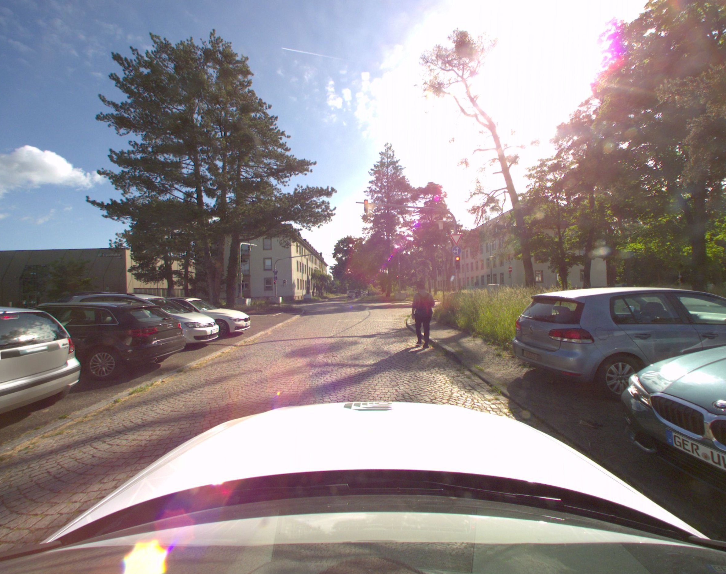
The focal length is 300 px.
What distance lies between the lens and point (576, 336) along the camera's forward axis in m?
4.07

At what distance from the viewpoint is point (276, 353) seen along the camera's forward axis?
766cm

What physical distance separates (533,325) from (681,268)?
2217 cm

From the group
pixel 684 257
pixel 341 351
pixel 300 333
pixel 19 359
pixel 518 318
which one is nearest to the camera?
pixel 19 359

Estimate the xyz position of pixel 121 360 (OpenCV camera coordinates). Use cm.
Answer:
(-459, 138, 562)

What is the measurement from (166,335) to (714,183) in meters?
12.0

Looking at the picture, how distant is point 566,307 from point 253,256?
52401 millimetres

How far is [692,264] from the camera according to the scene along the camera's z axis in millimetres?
16317

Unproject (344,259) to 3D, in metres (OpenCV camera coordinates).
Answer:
(-4.14, -5.90, 64.73)

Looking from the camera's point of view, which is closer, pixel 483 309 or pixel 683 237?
pixel 483 309

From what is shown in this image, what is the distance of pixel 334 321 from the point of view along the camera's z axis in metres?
15.2

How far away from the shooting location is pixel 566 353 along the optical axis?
159 inches

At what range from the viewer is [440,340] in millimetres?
8316

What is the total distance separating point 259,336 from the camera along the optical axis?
38.1 ft

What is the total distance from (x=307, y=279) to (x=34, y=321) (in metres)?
64.1

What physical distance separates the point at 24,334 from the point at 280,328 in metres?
9.86

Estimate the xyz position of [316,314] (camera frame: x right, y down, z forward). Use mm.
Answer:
(-3368, 1938, 21308)

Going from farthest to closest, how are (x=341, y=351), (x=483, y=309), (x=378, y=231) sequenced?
(x=378, y=231) → (x=483, y=309) → (x=341, y=351)

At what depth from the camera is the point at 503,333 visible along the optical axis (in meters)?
7.30

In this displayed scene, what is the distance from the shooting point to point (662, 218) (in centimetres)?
1779

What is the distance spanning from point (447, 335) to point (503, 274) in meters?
55.8

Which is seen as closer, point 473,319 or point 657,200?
point 473,319

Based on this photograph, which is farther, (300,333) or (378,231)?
(378,231)
